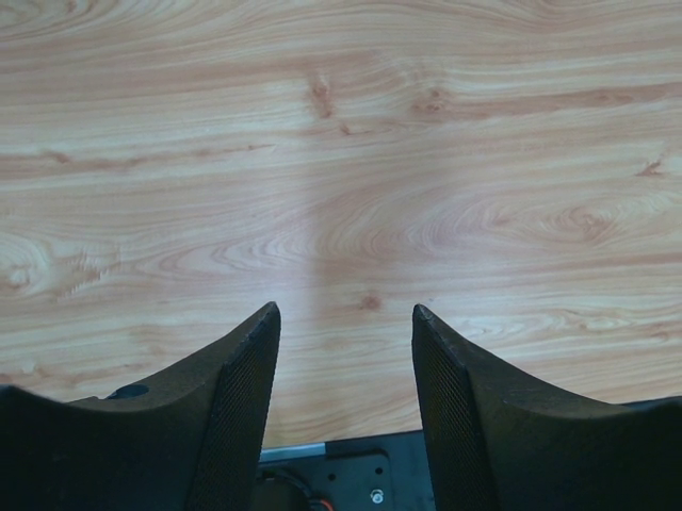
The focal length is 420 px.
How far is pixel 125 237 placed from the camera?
330mm

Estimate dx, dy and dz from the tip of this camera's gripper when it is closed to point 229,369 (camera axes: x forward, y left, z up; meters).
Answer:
(-0.061, 0.024, -0.003)

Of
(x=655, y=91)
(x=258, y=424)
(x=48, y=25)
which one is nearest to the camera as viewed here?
(x=258, y=424)

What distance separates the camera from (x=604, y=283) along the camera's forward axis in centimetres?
35.4

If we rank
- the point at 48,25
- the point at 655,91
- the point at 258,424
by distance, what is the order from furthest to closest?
the point at 655,91, the point at 48,25, the point at 258,424

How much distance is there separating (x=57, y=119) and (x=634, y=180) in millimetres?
471

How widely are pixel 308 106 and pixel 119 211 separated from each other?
17.1 cm

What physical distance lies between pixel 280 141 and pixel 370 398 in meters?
0.226

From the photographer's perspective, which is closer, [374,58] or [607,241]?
[374,58]

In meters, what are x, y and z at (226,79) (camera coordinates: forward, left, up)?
(0.323, 0.095, 0.140)

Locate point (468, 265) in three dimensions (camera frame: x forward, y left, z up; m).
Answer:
(0.347, -0.100, -0.006)

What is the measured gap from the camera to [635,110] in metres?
0.342

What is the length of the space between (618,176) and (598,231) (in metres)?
0.049

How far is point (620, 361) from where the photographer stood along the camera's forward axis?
361mm

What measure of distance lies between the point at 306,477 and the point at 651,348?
32.1cm

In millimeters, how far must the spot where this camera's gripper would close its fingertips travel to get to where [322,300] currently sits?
196

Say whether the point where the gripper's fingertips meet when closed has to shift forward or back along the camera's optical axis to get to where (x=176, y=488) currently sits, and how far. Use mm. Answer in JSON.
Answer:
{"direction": "back", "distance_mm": 86}

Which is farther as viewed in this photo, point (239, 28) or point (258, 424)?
point (239, 28)

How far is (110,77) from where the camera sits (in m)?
0.319

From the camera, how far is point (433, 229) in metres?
0.342

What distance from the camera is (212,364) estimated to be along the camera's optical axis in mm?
90

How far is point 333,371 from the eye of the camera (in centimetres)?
34.9

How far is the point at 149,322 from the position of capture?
337 mm

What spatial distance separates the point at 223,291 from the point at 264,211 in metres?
0.073

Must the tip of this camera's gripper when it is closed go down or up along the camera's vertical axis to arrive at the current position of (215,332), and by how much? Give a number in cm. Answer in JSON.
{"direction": "down", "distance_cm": 4.1}

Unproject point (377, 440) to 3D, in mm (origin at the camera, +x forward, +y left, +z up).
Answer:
(356, -25, -157)

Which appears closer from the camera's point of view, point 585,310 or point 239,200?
point 239,200
